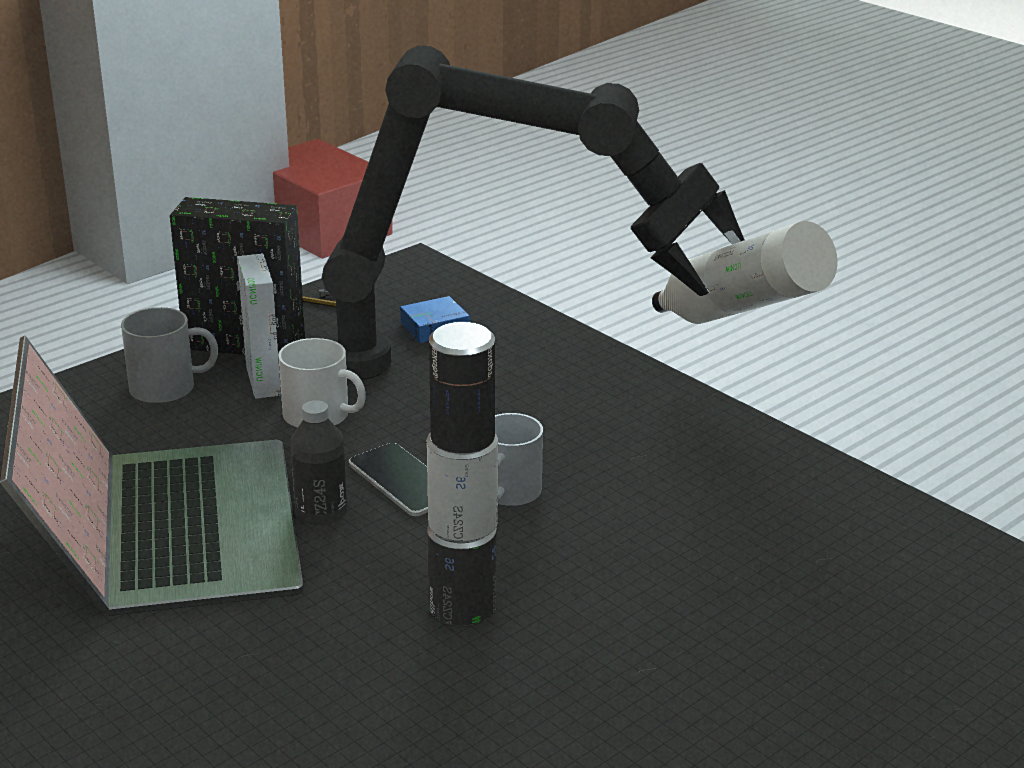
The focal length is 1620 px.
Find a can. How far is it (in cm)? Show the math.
Pixel: (461, 579)
Opposite edges: (428, 575), (495, 576)
Size in pixels = √((495 - 428)² + (576 - 575)²) = 67 px
Real size ≈ 7.2 cm
Distance from the camera = focal length × real size / size in pixels = 1620 × 7.2 / 67 = 174.1 cm
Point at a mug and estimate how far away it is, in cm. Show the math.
Pixel: (519, 458)
Opposite edges: (519, 413), (519, 504)
Size in pixels = 504 - 413 = 91 px
Real size ≈ 11.3 cm
Distance from the camera = focal length × real size / size in pixels = 1620 × 11.3 / 91 = 201.2 cm
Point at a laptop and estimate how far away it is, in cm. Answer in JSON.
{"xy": [148, 507], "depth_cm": 193.1}
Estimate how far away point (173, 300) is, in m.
4.50
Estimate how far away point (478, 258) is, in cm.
475.9
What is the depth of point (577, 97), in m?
2.03
